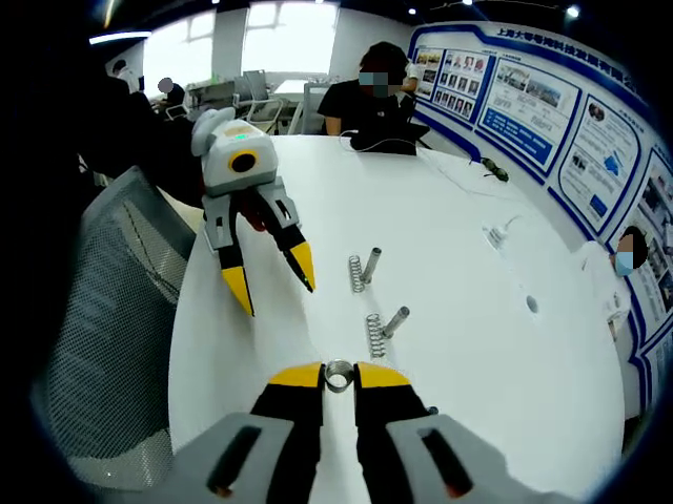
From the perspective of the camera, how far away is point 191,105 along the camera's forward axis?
2694 mm

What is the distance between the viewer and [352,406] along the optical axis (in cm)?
19.0

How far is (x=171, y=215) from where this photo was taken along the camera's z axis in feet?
0.86

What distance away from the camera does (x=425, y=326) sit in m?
0.26

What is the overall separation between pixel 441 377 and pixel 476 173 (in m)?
0.80

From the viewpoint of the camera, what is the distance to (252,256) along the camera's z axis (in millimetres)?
297

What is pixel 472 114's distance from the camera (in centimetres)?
196.2

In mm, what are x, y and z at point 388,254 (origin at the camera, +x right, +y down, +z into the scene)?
(75, -8, 336)

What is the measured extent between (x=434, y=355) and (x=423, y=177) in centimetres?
47.8

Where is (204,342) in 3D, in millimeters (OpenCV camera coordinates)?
(-154, 95, 207)

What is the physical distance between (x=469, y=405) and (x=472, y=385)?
0.03 meters

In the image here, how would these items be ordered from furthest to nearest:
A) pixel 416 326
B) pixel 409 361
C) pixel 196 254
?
pixel 196 254 → pixel 416 326 → pixel 409 361

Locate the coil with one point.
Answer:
(337, 372)

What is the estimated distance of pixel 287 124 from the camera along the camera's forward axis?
6.142ft

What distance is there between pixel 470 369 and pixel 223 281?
0.34 meters

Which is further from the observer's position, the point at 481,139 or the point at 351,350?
the point at 481,139

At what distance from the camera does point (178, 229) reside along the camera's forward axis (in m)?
0.28

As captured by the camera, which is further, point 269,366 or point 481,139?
point 481,139
